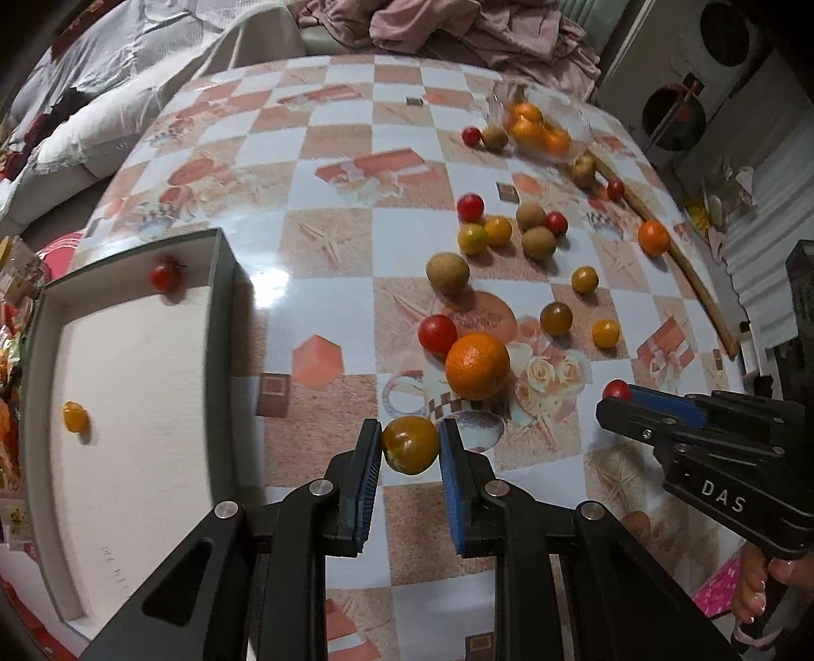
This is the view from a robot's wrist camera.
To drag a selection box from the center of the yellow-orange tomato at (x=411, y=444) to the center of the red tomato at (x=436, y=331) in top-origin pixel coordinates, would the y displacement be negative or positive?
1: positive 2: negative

2: negative

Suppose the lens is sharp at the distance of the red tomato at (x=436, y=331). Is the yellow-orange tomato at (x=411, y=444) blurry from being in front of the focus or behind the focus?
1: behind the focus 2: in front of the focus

2: in front of the focus

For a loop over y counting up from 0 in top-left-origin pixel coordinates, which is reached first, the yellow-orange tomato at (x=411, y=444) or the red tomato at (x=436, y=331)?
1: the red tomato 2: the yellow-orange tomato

1: the red tomato

